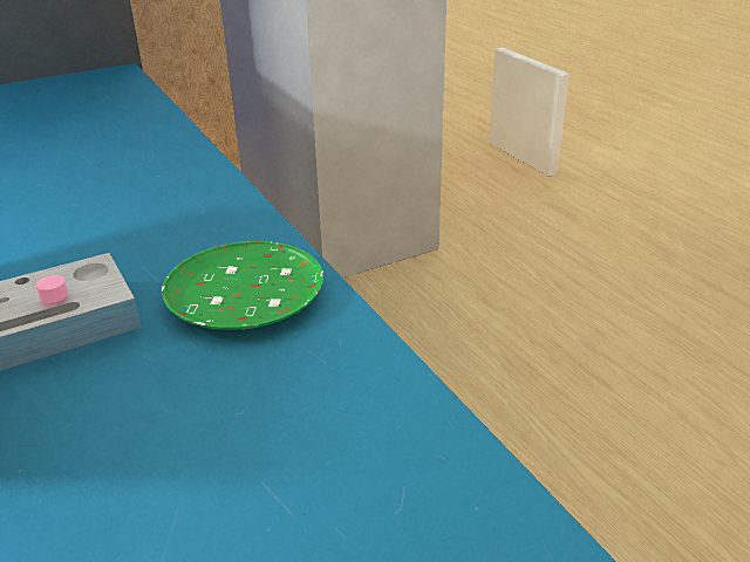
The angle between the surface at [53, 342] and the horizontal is 90°.
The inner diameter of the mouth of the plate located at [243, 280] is 17 centimeters.
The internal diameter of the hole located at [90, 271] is 4 centimeters.
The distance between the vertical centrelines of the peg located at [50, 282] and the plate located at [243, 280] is 19 centimeters.
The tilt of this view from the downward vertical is 57°.
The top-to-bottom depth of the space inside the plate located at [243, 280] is 1 centimeter.
